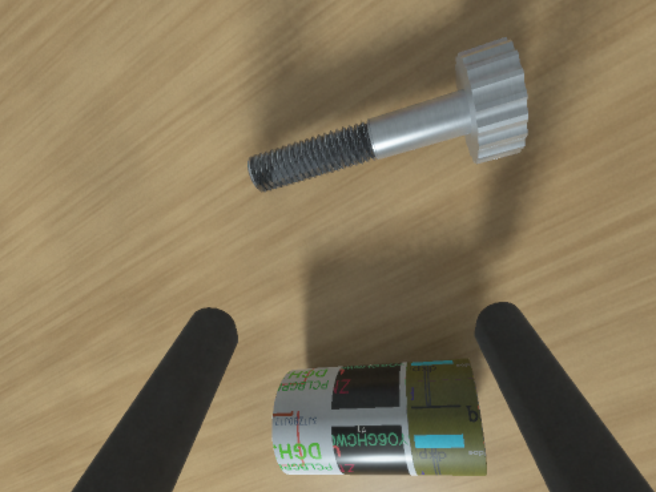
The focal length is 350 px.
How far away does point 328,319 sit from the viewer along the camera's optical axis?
0.128 metres

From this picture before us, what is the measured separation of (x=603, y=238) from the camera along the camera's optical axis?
0.100m

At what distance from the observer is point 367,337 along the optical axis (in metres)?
0.124

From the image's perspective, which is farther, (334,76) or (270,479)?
(270,479)

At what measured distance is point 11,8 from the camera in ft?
0.497

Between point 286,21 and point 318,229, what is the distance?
2.71 inches

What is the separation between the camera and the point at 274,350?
13.6 centimetres

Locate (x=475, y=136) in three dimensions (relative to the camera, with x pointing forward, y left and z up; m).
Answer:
(0.088, -0.039, 0.028)

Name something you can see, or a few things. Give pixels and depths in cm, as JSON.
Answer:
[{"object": "bolt", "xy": [418, 125], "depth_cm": 9.3}, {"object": "battery", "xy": [381, 420], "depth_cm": 9.4}]

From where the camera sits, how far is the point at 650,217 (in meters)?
0.096

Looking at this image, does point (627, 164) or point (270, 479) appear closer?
point (627, 164)

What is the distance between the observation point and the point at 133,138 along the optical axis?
0.468ft

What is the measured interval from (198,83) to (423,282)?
0.107 m

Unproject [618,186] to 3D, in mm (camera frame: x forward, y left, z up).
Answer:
(97, -87, 17)

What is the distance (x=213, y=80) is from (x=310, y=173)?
0.056 meters

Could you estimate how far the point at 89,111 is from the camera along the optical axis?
147 mm

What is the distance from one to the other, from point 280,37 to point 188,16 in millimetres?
35
